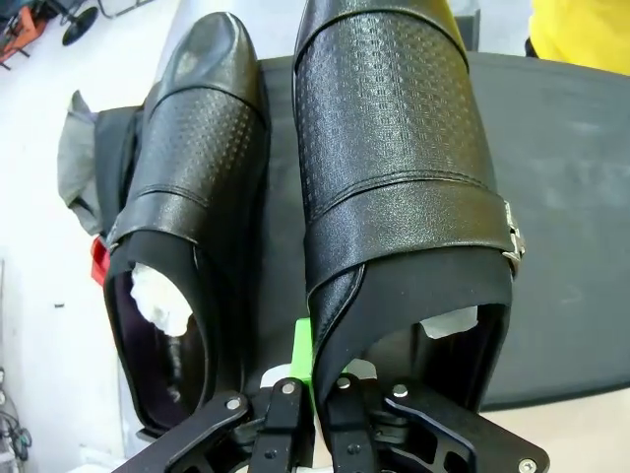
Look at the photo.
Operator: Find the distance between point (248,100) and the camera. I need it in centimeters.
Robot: 20.4cm
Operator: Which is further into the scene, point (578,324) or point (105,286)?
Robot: Point (578,324)
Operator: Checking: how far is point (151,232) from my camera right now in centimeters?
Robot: 15.4cm
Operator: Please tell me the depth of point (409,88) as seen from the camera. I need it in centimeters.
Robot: 10.8cm
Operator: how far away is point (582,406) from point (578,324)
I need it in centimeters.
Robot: 13.2cm
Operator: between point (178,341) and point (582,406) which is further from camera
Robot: Point (582,406)
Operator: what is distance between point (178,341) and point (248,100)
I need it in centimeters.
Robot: 15.6cm
